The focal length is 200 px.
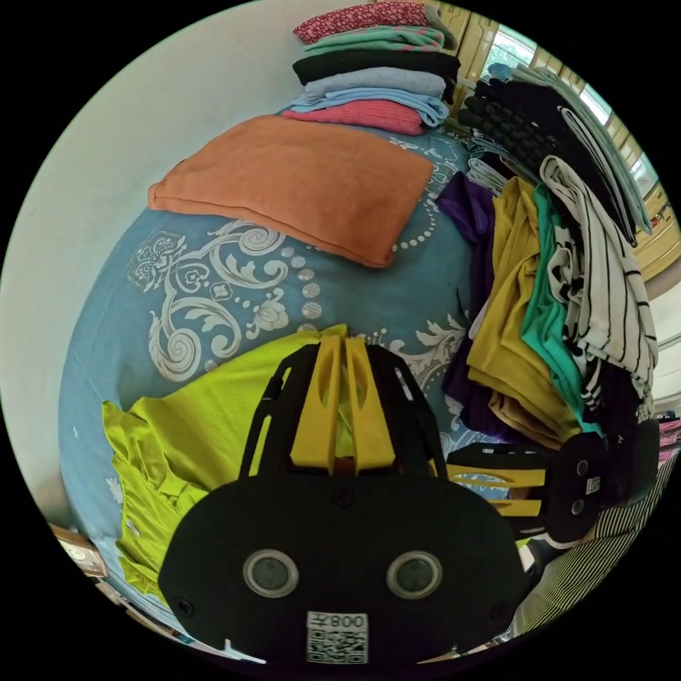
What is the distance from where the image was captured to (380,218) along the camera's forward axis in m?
0.207

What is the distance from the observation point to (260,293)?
229mm

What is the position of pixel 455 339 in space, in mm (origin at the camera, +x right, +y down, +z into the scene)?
(143, -9, 230)

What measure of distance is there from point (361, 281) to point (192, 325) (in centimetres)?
22.4

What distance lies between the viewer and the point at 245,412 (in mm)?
197

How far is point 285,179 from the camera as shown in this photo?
0.195 metres

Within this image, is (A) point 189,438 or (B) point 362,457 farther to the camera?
(A) point 189,438

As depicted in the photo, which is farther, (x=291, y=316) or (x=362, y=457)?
(x=291, y=316)

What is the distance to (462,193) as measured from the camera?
0.827 feet

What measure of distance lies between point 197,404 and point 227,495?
20.5 centimetres

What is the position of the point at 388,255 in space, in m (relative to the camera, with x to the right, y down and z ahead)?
(0.053, -0.106, 0.215)

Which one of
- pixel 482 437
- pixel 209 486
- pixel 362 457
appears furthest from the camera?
pixel 482 437

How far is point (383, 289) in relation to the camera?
237 millimetres

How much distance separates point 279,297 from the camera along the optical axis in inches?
9.00

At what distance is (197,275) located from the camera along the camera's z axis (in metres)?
0.228

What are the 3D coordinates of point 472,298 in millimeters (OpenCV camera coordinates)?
(180, -66, 240)

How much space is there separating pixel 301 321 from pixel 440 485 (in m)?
0.205

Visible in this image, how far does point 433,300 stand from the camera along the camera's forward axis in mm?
239

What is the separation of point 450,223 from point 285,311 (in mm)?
303

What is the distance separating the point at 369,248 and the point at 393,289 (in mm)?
58

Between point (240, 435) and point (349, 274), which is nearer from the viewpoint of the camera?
point (240, 435)

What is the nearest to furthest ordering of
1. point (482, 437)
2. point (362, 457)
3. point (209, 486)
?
point (362, 457)
point (209, 486)
point (482, 437)

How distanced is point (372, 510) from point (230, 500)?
4.1 cm
